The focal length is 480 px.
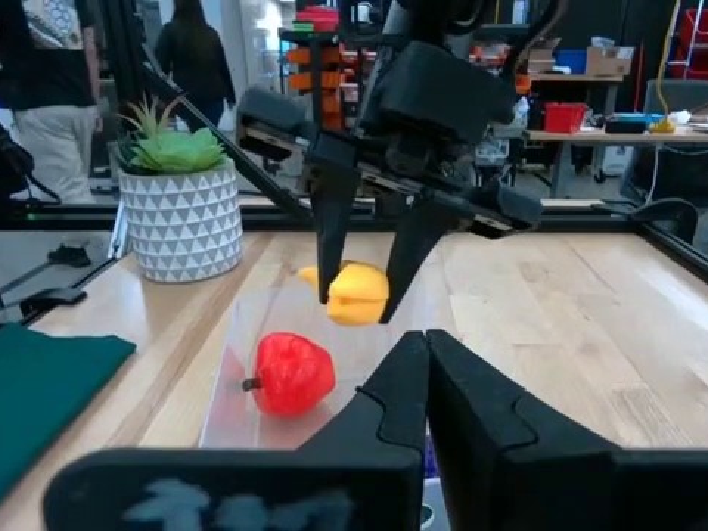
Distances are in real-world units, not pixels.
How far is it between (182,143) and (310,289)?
21.7cm

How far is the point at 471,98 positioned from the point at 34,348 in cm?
40.9

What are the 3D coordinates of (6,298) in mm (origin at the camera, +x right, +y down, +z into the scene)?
(-1750, 168, 2469)

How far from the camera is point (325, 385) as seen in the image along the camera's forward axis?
1.131ft

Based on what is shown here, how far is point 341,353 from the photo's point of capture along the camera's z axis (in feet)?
1.415

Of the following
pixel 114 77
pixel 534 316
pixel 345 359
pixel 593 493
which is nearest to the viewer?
pixel 593 493

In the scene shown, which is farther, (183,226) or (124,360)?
(183,226)

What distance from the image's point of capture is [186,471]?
0.035 meters

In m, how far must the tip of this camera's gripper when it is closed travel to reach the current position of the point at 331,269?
0.167

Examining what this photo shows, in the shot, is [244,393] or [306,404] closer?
[306,404]

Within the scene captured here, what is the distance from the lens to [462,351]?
0.293ft

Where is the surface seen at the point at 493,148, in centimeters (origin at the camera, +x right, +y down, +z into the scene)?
(66.9, -56.2, 225.7)

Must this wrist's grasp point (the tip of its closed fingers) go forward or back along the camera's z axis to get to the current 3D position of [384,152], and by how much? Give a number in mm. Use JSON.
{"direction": "forward", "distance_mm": 161}

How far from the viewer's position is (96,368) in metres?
0.398

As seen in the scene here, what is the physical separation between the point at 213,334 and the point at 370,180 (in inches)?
10.28

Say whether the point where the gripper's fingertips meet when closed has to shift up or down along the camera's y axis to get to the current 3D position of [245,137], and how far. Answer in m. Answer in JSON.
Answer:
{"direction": "up", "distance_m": 0.092}

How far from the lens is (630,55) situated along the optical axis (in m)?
3.479

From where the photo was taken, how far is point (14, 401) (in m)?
0.358

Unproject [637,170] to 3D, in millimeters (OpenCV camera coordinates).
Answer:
(1743, -585, 2833)

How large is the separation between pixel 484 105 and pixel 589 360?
0.282 metres

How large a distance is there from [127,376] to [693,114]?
3064mm

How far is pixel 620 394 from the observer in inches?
14.36

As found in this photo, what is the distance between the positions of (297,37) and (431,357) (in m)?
2.784

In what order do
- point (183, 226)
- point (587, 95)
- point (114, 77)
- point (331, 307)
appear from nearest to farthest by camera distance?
1. point (331, 307)
2. point (183, 226)
3. point (114, 77)
4. point (587, 95)

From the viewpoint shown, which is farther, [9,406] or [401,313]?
[401,313]

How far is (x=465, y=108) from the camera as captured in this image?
0.741 ft

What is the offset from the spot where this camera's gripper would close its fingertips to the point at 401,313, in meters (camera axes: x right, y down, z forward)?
(0.035, 0.031, 0.388)
